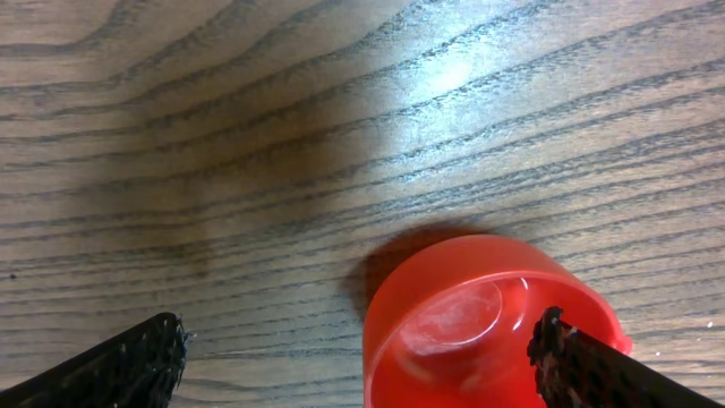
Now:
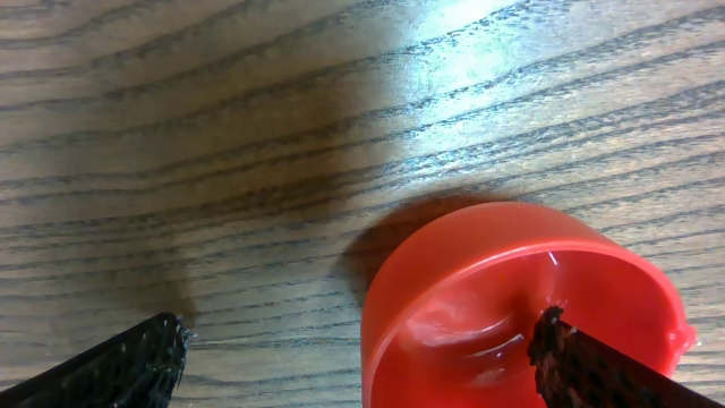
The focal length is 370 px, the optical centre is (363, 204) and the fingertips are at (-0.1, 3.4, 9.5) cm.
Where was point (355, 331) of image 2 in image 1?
[358, 342]
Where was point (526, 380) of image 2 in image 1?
[505, 384]
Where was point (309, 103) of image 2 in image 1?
[321, 154]
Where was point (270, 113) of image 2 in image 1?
[289, 163]
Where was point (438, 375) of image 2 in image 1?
[430, 380]
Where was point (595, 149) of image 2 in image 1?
[558, 189]
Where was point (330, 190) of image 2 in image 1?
[337, 224]
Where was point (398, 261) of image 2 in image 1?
[393, 284]
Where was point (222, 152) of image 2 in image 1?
[249, 193]
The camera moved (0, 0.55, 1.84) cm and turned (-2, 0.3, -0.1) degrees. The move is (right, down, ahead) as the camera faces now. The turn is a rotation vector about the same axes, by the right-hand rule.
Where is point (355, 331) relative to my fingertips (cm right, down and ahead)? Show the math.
Match in image 1: (358, 342)
Lens distortion: small
Corrected for the turn = (358, 342) rotated by (2, -0.3, 0.1) degrees = (356, 327)
Shift in y = 327 - 331 = -4 px, too small to triangulate
Depth ≈ 10.3 cm
Right of the camera = (x - centre x) * depth / focal length = (355 - 363) * 10.3 / 370 = -0.2 cm
Down from the camera = (y - centre y) * depth / focal length = (331 - 204) * 10.3 / 370 = 3.5 cm
Offset = (right, down, depth) - fingertips = (-0.2, 3.5, 10.3) - (-0.1, 3.4, 9.5) = (-0.1, 0.1, 0.8) cm
Between the fingers? maybe
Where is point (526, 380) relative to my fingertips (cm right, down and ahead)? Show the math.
Match in image 1: (505, 384)
Lens distortion: small
Corrected for the turn = (505, 384) rotated by (2, -0.3, 0.1) degrees = (500, 368)
Shift in x = 500 - 526 = -26 px
Pixels from centre = 500 - 363 = 137 px
Depth = (focal length * move right - pixels from centre * move ahead) / shift = (370 * 0 - 137 * 1.84) / (-26) = (0 - 252.08) / (-26) = -252.08 / (-26) = 9.7 cm
Right of the camera = (x - centre x) * depth / focal length = (526 - 363) * 9.7 / 370 = 4.3 cm
Down from the camera = (y - centre y) * depth / focal length = (380 - 204) * 9.7 / 370 = 4.6 cm
Offset = (right, down, depth) - fingertips = (4.3, 4.6, 9.7) - (-0.1, 3.4, 9.5) = (4.4, 1.2, 0.2) cm
Between the fingers? maybe
